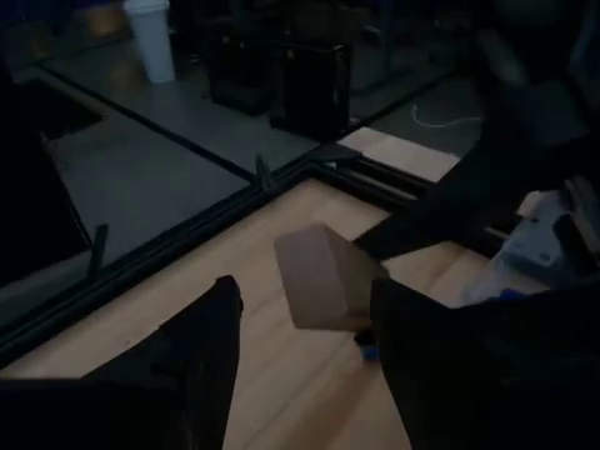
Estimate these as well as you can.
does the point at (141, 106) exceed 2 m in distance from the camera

Yes

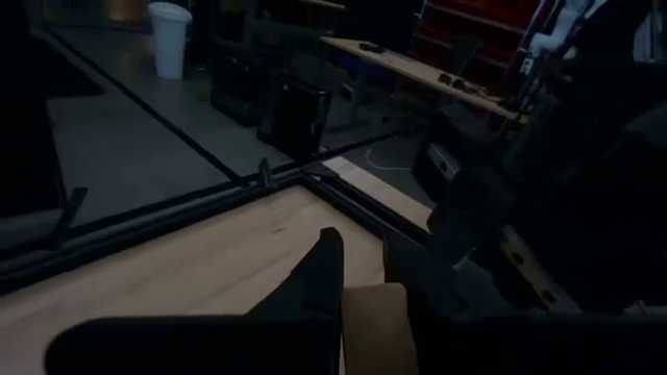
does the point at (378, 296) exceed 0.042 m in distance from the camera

Yes

